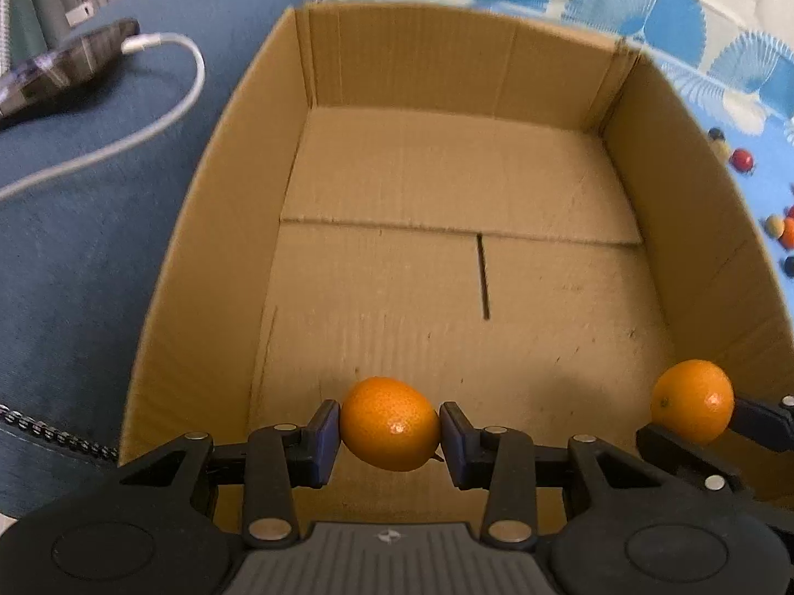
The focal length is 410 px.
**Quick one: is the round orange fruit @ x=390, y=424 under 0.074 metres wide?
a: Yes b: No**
a

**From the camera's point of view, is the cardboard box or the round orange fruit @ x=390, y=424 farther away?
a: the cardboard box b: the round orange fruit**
a

